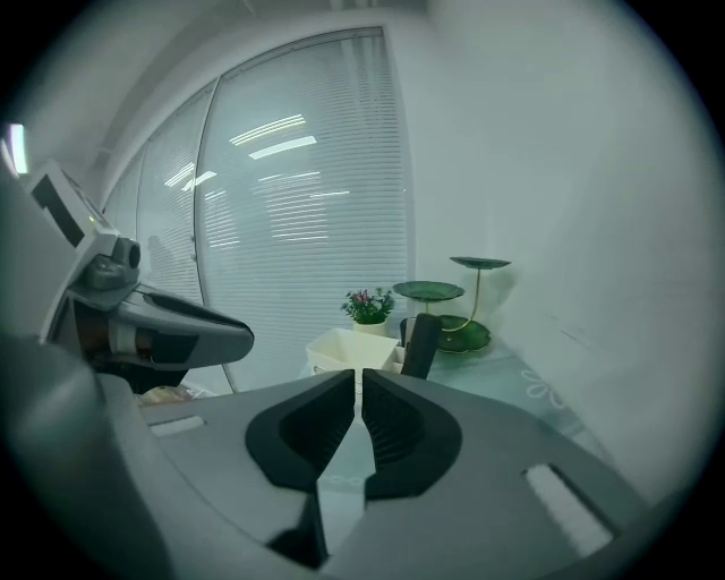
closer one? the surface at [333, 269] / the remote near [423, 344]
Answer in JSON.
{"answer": "remote near [423, 344]"}
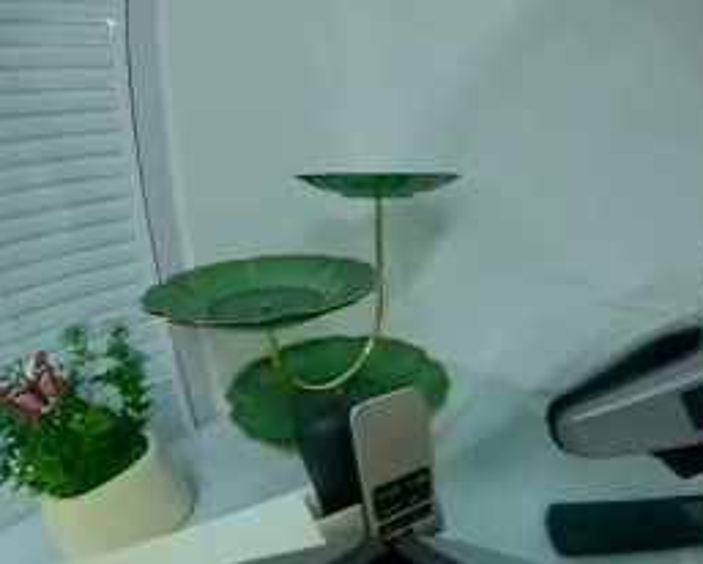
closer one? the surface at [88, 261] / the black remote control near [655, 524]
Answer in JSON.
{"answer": "black remote control near [655, 524]"}
